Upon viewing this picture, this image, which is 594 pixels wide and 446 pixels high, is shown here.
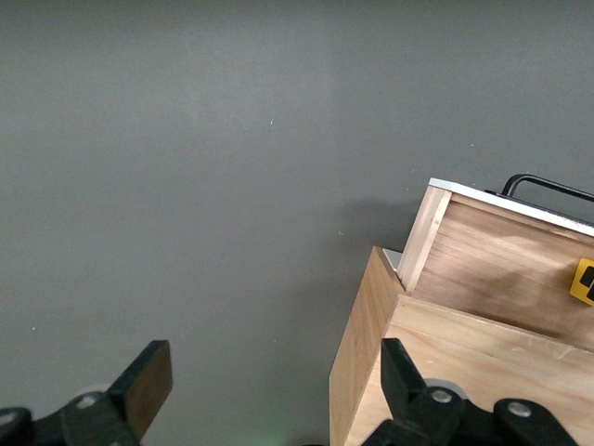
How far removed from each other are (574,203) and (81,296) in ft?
2.76

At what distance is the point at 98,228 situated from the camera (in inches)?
24.19

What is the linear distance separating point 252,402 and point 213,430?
103mm

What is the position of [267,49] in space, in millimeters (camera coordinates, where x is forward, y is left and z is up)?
(534, 48, 265)

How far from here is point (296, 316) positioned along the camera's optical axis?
62.3 centimetres

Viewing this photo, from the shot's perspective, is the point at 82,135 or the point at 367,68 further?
the point at 82,135

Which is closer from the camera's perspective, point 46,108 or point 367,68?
point 367,68

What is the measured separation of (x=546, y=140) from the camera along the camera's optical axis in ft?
1.75

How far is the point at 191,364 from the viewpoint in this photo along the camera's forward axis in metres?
0.66

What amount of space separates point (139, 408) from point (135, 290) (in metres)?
0.56

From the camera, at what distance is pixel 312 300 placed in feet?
2.02

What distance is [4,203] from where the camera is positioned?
2.023 feet

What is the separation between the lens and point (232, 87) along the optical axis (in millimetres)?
550

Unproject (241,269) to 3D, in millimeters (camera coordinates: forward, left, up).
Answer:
(611, 99, -73)

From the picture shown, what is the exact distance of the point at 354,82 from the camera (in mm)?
536

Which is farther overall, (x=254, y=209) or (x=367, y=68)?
(x=254, y=209)

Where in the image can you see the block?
(585,278)

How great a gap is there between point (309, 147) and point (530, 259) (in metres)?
0.34
